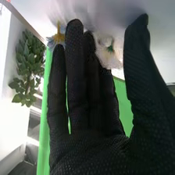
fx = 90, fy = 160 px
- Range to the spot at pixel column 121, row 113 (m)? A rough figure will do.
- Approximately 1.03 m.
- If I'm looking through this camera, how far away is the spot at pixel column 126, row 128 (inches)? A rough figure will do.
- Looks like 41 in.
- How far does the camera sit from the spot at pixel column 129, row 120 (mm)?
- Approximately 1040 mm.
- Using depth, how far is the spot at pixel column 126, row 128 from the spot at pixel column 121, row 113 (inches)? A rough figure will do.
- Approximately 5 in.
